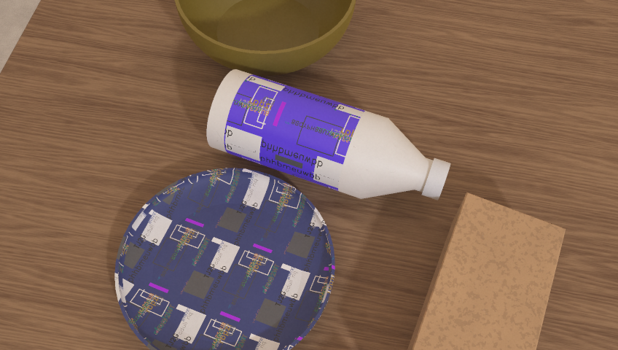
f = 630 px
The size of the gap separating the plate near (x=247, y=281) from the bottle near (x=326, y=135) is 0.5 cm.
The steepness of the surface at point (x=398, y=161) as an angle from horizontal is 37 deg.
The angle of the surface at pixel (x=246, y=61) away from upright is 6 deg.
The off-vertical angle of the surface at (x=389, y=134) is 59 deg.
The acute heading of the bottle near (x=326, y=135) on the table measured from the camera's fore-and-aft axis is 71 deg.
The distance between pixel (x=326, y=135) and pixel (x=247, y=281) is 12.4 cm.
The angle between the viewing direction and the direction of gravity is 31 deg.
